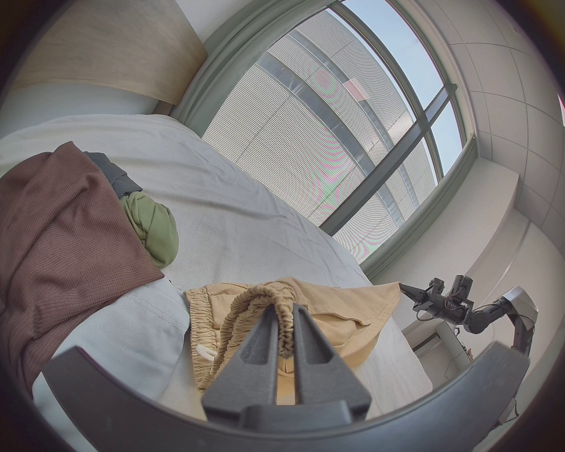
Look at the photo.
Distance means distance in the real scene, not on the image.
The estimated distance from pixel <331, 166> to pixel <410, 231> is 4.1 ft.
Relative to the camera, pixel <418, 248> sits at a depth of 5.0 ft.
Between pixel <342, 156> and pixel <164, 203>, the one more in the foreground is pixel <164, 203>.
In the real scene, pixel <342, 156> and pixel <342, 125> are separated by 0.9 ft, point to point.
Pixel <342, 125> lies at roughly 3.4 ft from the camera.
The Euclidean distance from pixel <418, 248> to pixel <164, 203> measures 7.8 ft.
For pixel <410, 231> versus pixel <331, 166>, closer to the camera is pixel <331, 166>.
